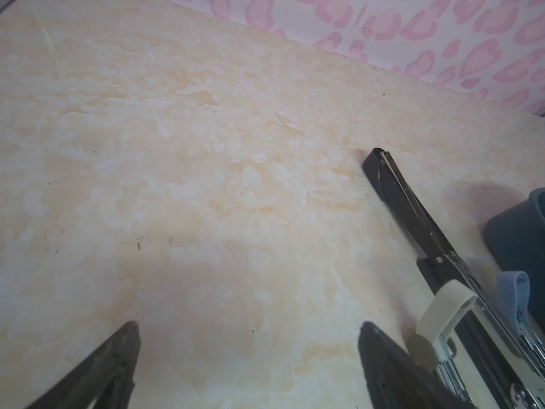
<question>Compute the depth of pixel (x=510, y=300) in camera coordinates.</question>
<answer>26.3 centimetres</answer>
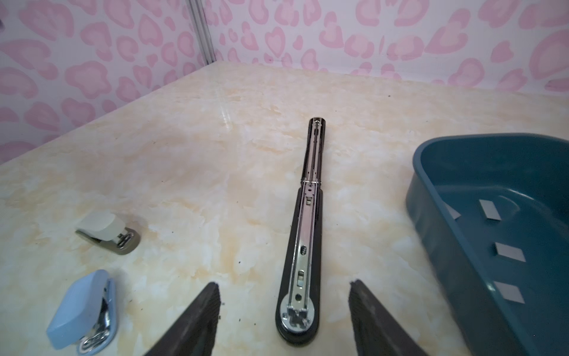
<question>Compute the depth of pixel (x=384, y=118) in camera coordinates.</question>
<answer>36.7 centimetres</answer>
